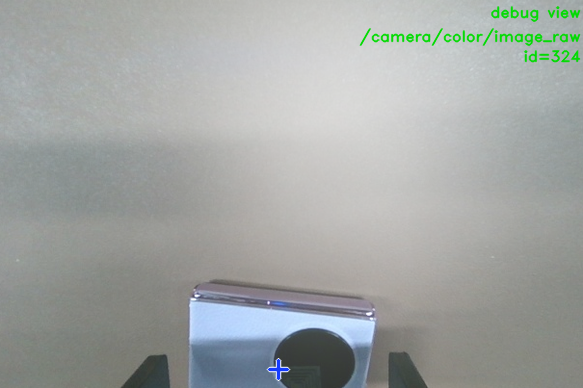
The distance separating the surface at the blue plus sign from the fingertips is 2 centimetres.
